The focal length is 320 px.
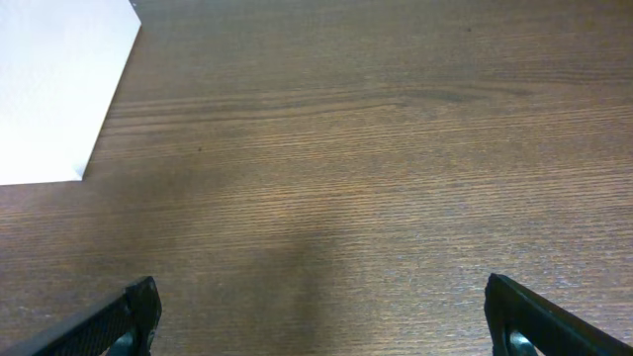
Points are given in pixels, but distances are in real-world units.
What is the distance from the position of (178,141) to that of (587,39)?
0.355 m

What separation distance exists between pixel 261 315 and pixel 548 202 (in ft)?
0.620

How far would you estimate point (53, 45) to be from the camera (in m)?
0.215

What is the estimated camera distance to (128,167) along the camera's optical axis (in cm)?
23.5

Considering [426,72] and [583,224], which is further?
[426,72]

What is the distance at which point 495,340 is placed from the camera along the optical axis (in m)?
0.088

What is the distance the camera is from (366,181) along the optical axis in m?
0.217

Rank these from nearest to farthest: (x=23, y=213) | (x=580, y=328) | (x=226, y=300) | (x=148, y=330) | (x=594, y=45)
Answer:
1. (x=580, y=328)
2. (x=148, y=330)
3. (x=226, y=300)
4. (x=23, y=213)
5. (x=594, y=45)

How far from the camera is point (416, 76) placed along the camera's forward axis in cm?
26.5

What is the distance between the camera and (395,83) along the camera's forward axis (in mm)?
262

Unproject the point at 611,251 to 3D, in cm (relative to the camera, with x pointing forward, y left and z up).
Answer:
(18.3, -17.2, -4.3)

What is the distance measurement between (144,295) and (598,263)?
22.9 centimetres

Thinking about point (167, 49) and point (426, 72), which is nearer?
point (426, 72)

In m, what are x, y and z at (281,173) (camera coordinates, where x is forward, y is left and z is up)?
(0.224, 0.022, 0.002)

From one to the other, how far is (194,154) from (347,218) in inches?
4.82

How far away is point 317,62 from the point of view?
281mm

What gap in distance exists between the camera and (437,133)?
0.768 feet
